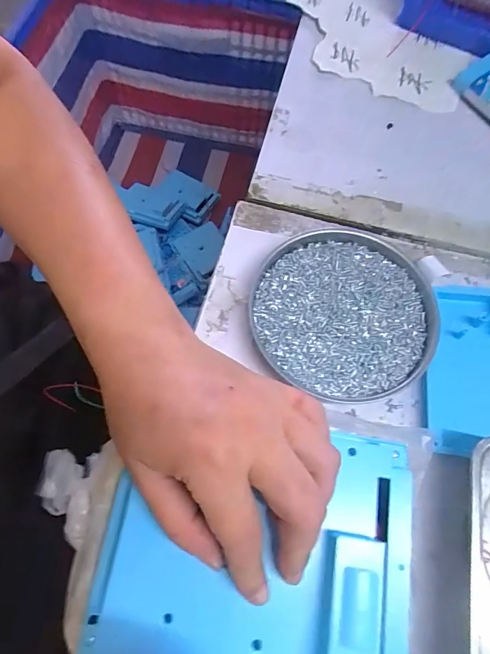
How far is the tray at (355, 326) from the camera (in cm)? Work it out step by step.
Edges: (247, 316), (439, 316)
Actual size ≈ 14.6 cm
Size in the image = 439 - 247 = 192 px
Focal length ≈ 400 px
Distance = focal length · actual size / size in the image = 400 · 14.6 / 192 = 30.4 cm
